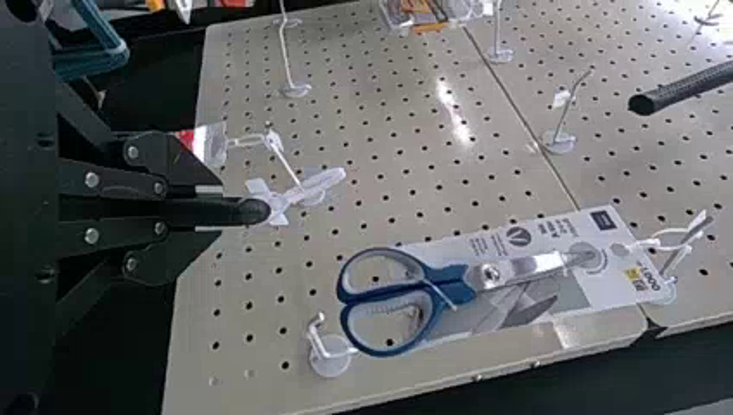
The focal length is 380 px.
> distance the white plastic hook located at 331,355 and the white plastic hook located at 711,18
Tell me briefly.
The distance is about 27.3 inches.
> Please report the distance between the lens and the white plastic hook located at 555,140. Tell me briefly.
It's roughly 16.6 inches from the lens.
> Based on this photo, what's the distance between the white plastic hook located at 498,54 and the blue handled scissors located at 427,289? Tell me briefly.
That's roughly 16.1 inches.
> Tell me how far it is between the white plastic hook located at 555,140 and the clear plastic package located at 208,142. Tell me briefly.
Estimated: 14.3 inches.
